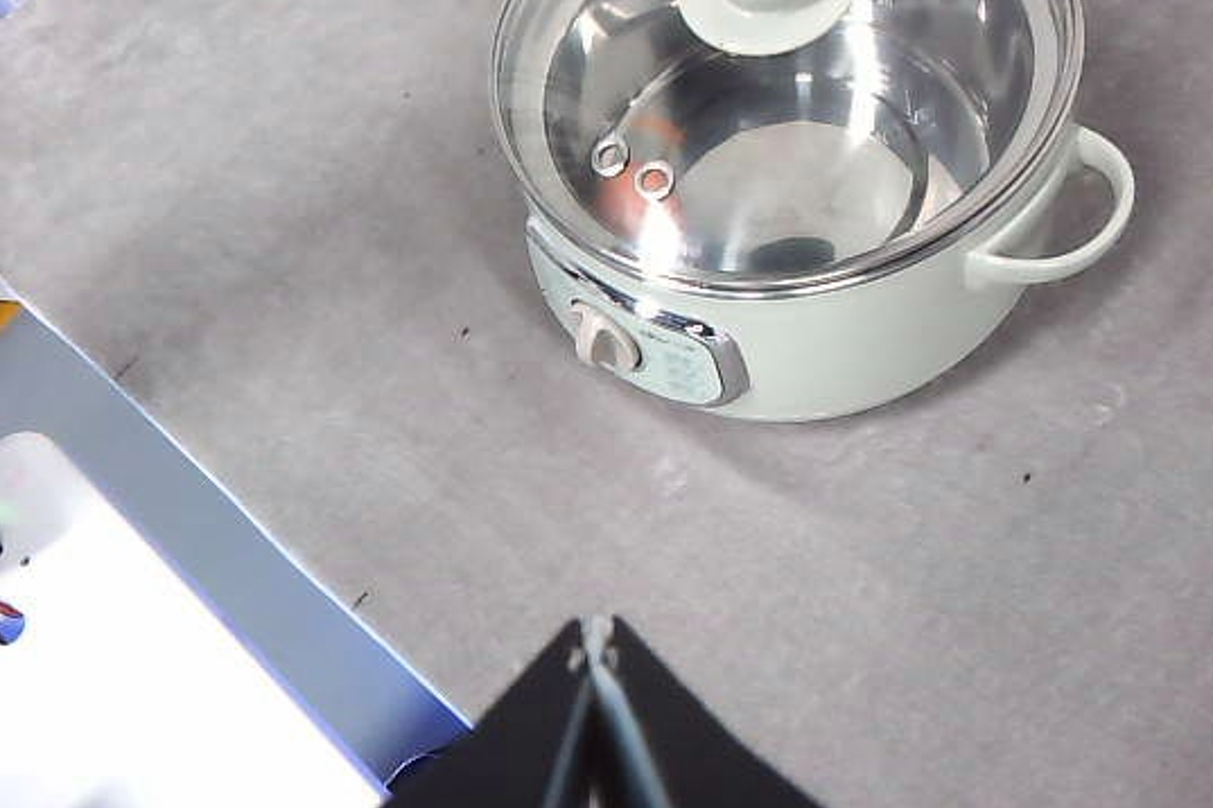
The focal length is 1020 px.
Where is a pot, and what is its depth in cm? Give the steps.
Location: (816, 373)
Opposite edges: (511, 167), (1130, 167)
Size in pixels = 1130 − 511 = 619 px
Actual size ≈ 24.6 cm
Distance = focal length × actual size / size in pixels = 1020 × 24.6 / 619 = 40.5 cm
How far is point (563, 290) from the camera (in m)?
0.45
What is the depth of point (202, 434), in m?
0.58
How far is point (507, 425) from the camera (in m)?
0.54
